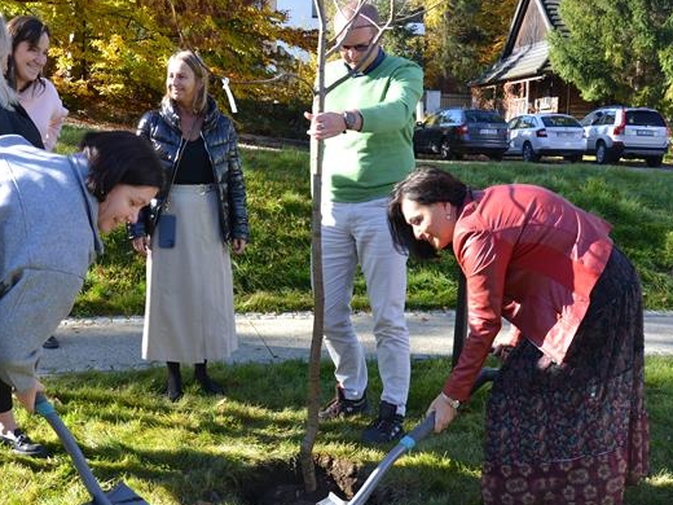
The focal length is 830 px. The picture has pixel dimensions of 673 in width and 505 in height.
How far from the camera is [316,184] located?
324 cm

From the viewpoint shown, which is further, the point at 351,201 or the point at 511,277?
the point at 351,201

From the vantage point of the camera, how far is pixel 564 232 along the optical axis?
9.81ft

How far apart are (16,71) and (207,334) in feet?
5.31

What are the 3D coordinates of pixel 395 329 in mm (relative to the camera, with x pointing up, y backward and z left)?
(-375, -4068, -285)

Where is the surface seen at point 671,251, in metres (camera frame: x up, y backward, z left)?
(0.00, -8.13, -3.18)

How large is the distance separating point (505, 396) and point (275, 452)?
1.22 m

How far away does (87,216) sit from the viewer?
7.31 feet

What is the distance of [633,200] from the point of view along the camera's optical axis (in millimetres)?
9248

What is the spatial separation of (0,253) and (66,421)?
217cm

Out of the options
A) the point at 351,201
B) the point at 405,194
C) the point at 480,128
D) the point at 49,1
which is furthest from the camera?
the point at 480,128

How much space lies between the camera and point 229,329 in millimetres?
4501

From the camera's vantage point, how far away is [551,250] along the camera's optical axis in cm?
298

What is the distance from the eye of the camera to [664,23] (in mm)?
25225

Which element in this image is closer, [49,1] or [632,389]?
[632,389]

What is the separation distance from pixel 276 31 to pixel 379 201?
694 cm

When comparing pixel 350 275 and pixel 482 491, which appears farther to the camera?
pixel 350 275

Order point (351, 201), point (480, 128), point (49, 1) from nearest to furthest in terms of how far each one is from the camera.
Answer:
point (351, 201) → point (49, 1) → point (480, 128)

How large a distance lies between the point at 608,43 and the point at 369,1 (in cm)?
2426

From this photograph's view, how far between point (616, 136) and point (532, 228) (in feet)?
63.9

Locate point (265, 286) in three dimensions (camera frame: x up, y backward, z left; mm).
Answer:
(-290, -7009, 596)

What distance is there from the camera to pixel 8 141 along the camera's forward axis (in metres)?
2.45

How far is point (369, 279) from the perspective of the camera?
4.10m
